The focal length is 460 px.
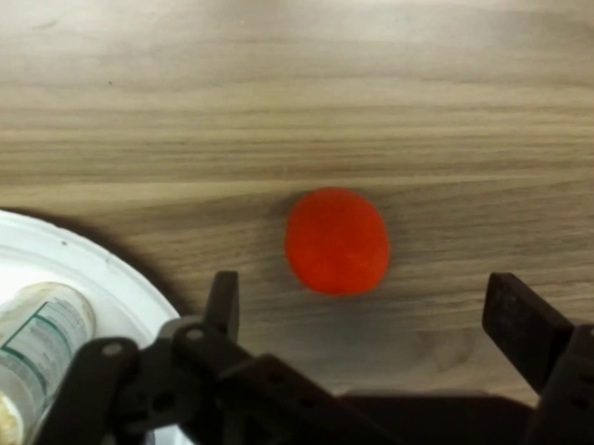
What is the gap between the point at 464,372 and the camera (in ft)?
0.810

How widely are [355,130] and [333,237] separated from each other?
0.060 meters

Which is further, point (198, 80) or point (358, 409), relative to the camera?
point (198, 80)

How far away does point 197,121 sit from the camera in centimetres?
20.2

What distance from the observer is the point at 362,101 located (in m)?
0.205

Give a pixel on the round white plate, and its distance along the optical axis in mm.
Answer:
[33,246], 190 mm

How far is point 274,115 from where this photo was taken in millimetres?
204

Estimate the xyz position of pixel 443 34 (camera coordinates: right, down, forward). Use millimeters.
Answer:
(62, -80, 200)

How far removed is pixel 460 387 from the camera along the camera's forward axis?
250 millimetres

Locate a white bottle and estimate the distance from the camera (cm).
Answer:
(43, 332), 18.0 cm

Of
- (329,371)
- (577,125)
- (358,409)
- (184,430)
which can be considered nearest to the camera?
(358,409)

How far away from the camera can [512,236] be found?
0.228 meters

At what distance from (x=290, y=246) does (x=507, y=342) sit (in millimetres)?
84

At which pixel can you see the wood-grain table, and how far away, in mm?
(439, 121), 210 mm

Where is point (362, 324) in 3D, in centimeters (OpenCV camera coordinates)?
(3.3, 5.1, 23.5)

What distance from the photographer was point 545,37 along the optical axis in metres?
0.203

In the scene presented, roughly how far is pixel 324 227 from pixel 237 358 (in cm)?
8.2

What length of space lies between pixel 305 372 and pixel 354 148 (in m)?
0.118

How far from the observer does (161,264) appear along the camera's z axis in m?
0.218

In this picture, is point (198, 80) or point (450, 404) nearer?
point (450, 404)
